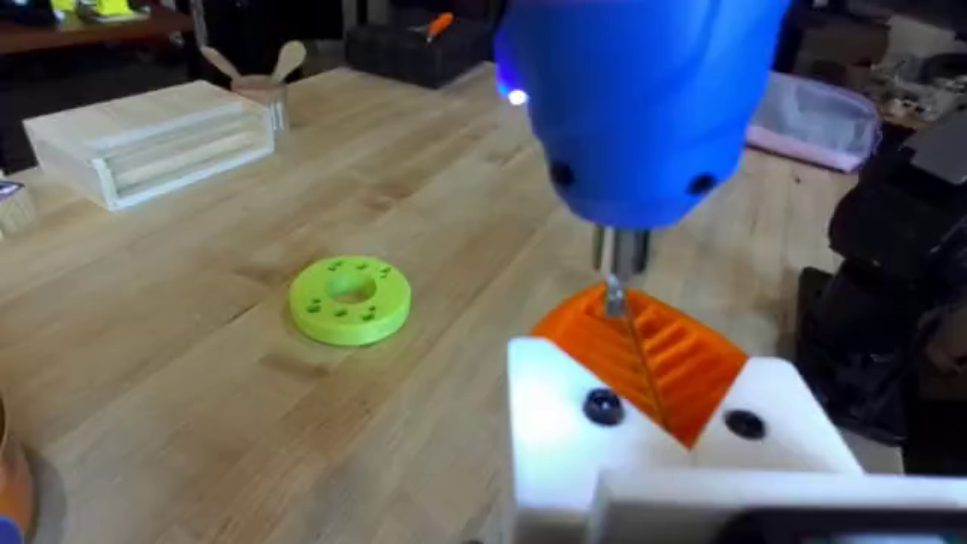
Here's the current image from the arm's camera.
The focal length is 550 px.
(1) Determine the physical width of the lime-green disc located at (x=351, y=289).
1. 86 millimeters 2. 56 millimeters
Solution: 1. 86 millimeters
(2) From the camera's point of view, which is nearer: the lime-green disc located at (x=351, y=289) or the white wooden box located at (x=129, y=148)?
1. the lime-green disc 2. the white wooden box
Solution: 1. the lime-green disc
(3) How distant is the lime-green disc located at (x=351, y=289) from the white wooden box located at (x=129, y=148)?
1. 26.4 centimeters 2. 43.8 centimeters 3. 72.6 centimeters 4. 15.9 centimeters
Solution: 1. 26.4 centimeters
